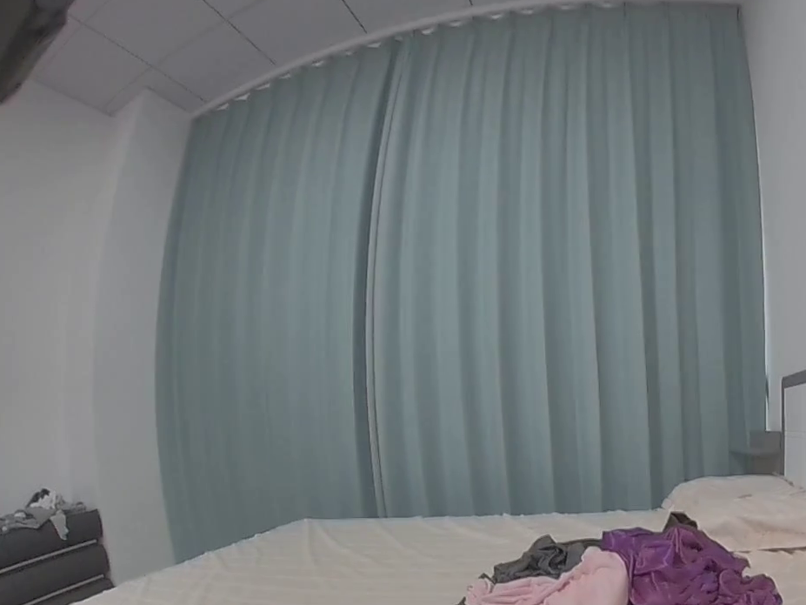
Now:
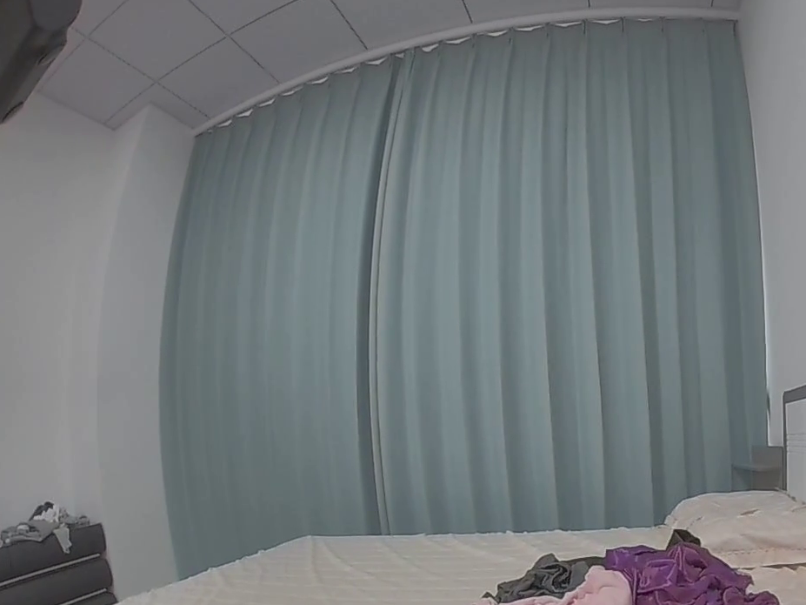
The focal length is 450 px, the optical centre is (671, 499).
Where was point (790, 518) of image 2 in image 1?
[787, 502]
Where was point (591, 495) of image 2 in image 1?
[589, 479]
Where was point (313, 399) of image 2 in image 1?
[310, 383]
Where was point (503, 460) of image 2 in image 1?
[501, 443]
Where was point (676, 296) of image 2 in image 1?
[676, 280]
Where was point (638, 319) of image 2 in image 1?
[637, 304]
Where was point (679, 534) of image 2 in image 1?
[676, 517]
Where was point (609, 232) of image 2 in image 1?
[609, 216]
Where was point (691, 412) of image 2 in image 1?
[689, 397]
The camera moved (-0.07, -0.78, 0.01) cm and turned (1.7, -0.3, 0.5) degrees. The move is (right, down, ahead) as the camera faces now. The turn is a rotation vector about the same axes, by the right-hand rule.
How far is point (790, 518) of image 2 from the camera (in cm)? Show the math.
Match in image 1: (787, 502)
Lens distortion: small
With the camera's turn undone = (787, 502) rotated by (-1.7, 0.3, -0.5) degrees = (790, 514)
Disparity in y = 514 − 518 = -4 px, too small to triangulate
Depth ≈ 107.6 cm
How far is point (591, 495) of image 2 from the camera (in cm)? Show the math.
Match in image 1: (589, 479)
Lens distortion: small
With the camera's turn undone = (589, 479) rotated by (-1.7, 0.3, -0.5) degrees = (591, 493)
Disparity in y = 493 − 495 = -2 px, too small to triangulate
Depth ≈ 187.7 cm
